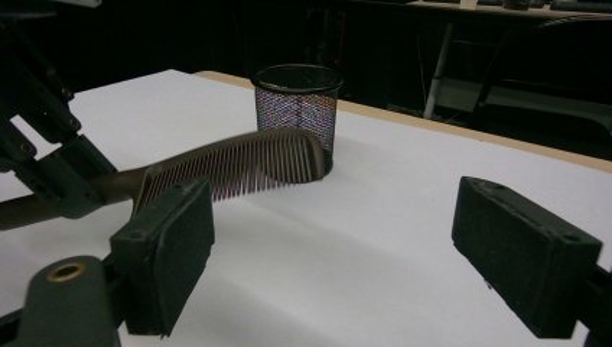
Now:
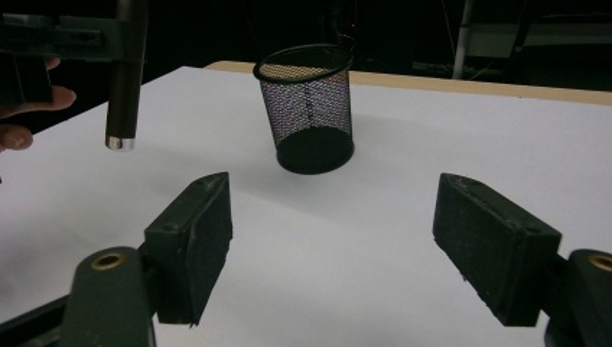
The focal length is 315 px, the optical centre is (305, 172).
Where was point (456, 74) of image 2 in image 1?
[425, 120]
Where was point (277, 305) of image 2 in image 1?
[250, 298]
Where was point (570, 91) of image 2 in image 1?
[522, 143]
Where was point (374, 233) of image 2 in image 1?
[347, 241]
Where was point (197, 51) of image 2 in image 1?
[181, 60]
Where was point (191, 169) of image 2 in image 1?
hidden
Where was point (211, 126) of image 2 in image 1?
[195, 128]
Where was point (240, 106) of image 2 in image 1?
[225, 114]
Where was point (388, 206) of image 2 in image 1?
[361, 219]
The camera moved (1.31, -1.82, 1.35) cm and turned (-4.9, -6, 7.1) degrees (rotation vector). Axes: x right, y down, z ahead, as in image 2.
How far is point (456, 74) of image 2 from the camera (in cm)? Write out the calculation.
Same point in image 1: (425, 120)
Lens distortion: small
Without the rotation = (425, 120) rotated by (4.9, 6, -7.1) degrees = (458, 71)
Parallax in y = 71 - 74 = -3 px, too small to triangulate
Depth by eye ≈ 156.5 cm
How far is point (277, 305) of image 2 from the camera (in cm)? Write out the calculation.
Same point in image 1: (250, 298)
Lens distortion: small
Without the rotation = (250, 298) rotated by (4.9, 6, -7.1) degrees = (298, 270)
Parallax in y = 270 - 305 = -35 px
Pixels from centre = 270 - 172 = 98 px
Depth = (focal length × move down - pixels from centre × move ahead) / parallax = (315 × (-1.82) - 98 × 1.35) / (-35) = (-573.3 - 132.3) / (-35) = -705.6 / (-35) = 20.2 cm
